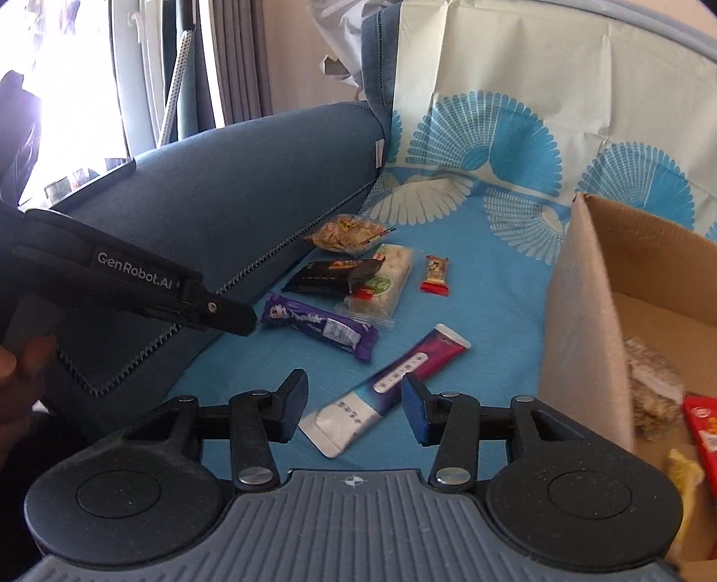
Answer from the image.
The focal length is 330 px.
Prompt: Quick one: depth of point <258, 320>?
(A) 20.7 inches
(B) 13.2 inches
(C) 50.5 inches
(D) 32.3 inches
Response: B

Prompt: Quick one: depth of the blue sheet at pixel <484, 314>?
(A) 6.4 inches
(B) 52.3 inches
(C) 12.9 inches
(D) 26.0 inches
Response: C

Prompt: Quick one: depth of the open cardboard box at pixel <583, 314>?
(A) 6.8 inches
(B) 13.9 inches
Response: A

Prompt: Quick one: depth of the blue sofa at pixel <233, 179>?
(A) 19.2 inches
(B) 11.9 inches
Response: B

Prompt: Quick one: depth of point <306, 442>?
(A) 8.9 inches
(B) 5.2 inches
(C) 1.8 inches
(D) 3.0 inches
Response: A

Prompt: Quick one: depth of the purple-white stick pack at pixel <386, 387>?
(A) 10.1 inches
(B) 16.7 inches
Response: A

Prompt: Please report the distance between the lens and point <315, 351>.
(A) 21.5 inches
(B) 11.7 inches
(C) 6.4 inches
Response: B

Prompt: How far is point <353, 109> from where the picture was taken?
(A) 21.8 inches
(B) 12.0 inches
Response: A

